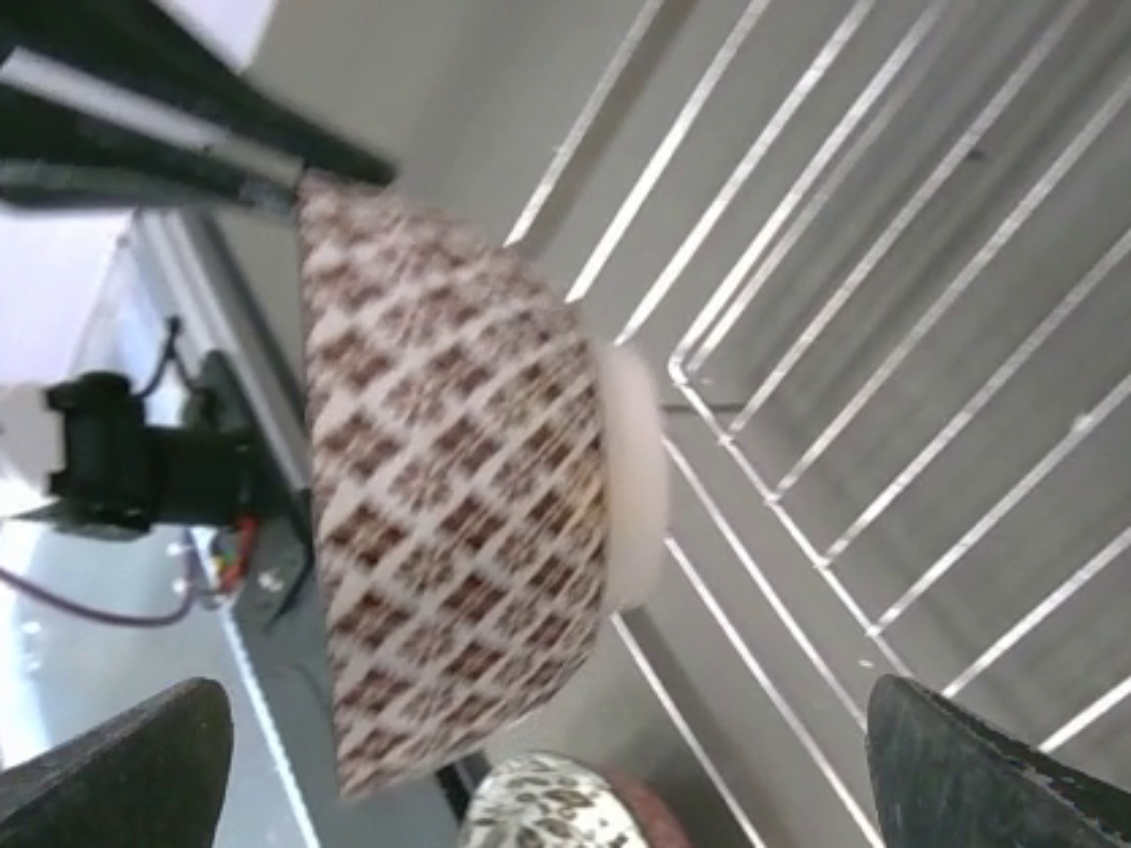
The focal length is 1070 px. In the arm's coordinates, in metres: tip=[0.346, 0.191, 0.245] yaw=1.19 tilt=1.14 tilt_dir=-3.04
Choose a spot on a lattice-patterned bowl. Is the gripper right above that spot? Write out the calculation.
Lattice-patterned bowl: at (493, 482)
Where the gripper would land: (1102, 662)
Offset right in the picture ≈ -0.013 m
Offset up in the picture ≈ 0.032 m
Picture right, in the arm's axes = (cos(yaw), sin(yaw)) = (cos(1.19), sin(1.19)) = (0.372, 0.928)
Picture up, in the arm's axes = (-sin(yaw), cos(yaw)) = (-0.928, 0.372)
Move = offset right × picture right + offset up × picture up = -0.013 × (0.372, 0.928) + 0.032 × (-0.928, 0.372) = (-0.035, 0.000) m
Target = tip + move = (0.346, 0.191) + (-0.035, 0.000) = (0.311, 0.191) m
Length of the move = √((-0.035)² + 0.000²) = 0.035 m
Lined up (within 0.02 m)? 0.035 ≥ 0.02, so no
